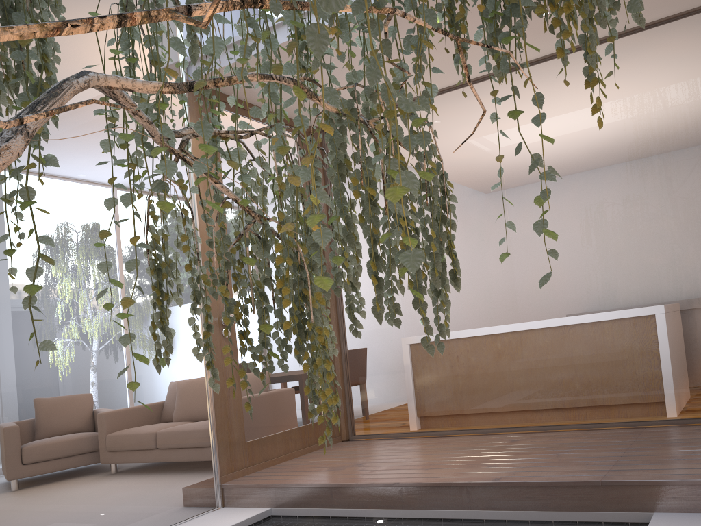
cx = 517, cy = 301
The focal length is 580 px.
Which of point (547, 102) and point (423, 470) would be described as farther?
point (547, 102)

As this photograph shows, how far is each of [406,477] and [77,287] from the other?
74.5 inches

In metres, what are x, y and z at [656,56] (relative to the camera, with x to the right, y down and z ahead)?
(0.85, -1.50, 3.53)

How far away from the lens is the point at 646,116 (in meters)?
3.55

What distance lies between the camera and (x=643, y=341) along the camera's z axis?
3566mm

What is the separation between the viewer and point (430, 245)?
3.66ft

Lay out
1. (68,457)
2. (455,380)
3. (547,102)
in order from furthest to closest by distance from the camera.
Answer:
1. (455,380)
2. (547,102)
3. (68,457)

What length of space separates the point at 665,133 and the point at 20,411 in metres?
3.57

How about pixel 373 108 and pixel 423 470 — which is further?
pixel 423 470

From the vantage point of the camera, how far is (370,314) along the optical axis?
4375 mm

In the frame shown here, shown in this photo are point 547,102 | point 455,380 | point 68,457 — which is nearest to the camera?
point 68,457

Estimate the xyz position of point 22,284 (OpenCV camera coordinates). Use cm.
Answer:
(-223, -8, 262)

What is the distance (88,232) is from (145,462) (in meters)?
1.23

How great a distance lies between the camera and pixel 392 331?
169 inches

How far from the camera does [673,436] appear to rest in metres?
3.17

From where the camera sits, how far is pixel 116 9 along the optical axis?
3.17m

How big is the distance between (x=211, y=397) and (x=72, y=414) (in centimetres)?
75

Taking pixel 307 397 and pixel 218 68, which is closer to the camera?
pixel 218 68

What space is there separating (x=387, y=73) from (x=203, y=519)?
2894 millimetres

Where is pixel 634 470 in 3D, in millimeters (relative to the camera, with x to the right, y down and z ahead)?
(569, 762, 2607)

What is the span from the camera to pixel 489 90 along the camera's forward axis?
3973mm

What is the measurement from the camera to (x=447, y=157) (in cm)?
411

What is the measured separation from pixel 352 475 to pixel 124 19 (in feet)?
9.65
